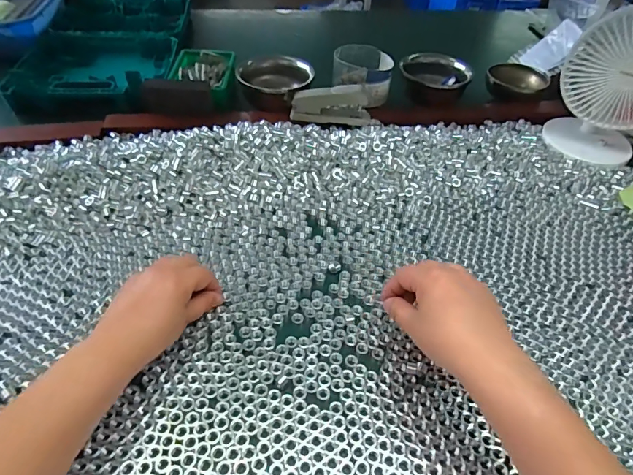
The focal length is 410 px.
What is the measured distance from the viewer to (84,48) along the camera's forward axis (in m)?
0.80

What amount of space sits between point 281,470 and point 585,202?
521 mm

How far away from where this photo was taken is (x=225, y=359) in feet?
1.27

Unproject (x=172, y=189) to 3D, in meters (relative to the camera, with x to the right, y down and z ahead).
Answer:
(-0.180, -0.060, 0.525)

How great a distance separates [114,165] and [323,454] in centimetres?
41.6

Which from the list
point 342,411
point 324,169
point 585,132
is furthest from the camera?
point 585,132

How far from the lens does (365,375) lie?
1.248 ft

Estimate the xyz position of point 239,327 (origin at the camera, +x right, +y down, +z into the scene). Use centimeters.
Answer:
(-7.7, 8.9, 41.3)

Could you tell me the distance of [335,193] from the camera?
0.56 m

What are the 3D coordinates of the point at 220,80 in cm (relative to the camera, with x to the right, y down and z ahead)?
(-15.8, -25.8, 68.6)

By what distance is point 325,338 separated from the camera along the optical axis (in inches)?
16.00

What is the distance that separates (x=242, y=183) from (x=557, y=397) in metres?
0.41

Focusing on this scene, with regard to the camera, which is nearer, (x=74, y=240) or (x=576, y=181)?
(x=74, y=240)

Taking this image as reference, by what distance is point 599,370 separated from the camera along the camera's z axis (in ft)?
1.28

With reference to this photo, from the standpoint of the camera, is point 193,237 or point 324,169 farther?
point 324,169

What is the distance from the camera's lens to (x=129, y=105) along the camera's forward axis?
0.68 metres

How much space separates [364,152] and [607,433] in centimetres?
41.0

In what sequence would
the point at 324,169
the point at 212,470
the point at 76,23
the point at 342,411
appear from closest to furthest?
the point at 212,470 < the point at 342,411 < the point at 324,169 < the point at 76,23

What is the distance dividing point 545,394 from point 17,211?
565mm

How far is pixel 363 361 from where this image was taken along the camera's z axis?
392 millimetres

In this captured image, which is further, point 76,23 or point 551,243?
point 76,23

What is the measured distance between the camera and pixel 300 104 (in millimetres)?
647

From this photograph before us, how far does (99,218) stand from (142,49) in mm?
474
